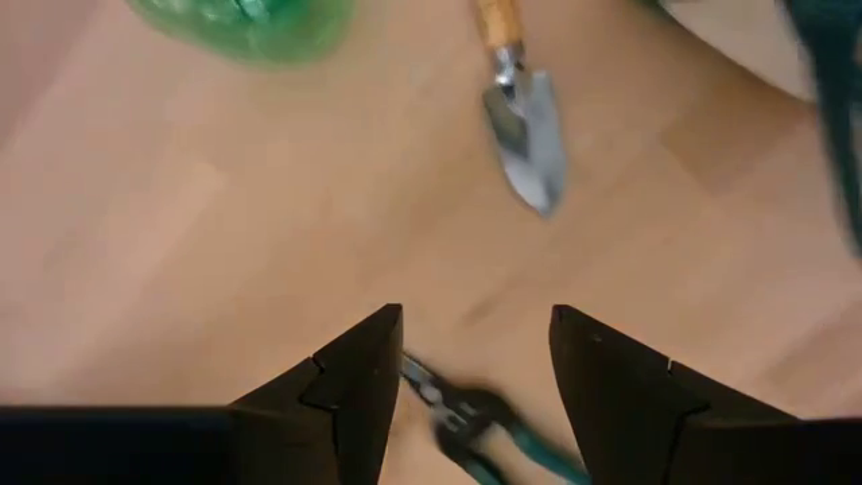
Sweeping right in the camera image, does the gripper travel toward or away from the green spray bottle @ column 249, row 24? away from
With pixel columns counted from the left edge, is the centre column minus the green spray bottle @ column 249, row 24's column negative or positive? positive
In top-left-origin pixel coordinates, would checking whether the y of the wooden-handled trowel @ column 523, row 120 is below the y of the green spray bottle @ column 249, row 24 numerically return true? no
